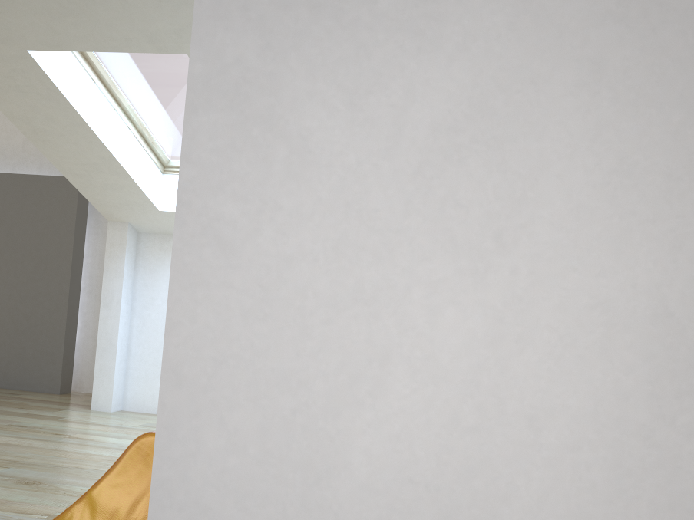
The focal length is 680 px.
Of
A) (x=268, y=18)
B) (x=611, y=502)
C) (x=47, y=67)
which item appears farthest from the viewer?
(x=47, y=67)

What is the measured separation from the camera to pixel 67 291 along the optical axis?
7.24 m

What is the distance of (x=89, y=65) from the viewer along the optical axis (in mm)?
5051

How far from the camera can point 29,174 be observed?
7485 mm

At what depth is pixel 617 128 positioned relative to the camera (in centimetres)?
25

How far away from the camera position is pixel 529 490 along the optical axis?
0.25 metres

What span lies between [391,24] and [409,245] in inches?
3.5

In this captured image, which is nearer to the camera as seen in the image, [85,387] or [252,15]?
[252,15]

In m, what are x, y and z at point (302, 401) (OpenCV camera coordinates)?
(-0.02, 0.06, 0.27)

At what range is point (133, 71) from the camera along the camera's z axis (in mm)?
5083

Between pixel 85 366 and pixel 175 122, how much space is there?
10.7ft

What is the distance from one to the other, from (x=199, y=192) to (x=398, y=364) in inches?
4.3

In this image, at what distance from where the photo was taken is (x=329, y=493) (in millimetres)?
264

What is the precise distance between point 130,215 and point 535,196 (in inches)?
248

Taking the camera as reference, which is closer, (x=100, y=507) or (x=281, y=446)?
(x=281, y=446)

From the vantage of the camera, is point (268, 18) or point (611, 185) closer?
point (611, 185)

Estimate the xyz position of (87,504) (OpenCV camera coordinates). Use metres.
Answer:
(-0.54, 0.51, 1.44)

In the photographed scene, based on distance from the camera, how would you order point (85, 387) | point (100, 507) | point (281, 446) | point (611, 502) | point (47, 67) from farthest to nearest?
point (85, 387) → point (47, 67) → point (100, 507) → point (281, 446) → point (611, 502)

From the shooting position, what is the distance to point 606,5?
0.26 metres

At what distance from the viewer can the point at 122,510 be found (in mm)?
1437

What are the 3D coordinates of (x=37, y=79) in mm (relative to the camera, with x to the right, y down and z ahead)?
(-1995, -1159, 4716)

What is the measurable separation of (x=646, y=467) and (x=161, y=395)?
0.63 ft

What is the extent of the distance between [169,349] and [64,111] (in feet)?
16.9
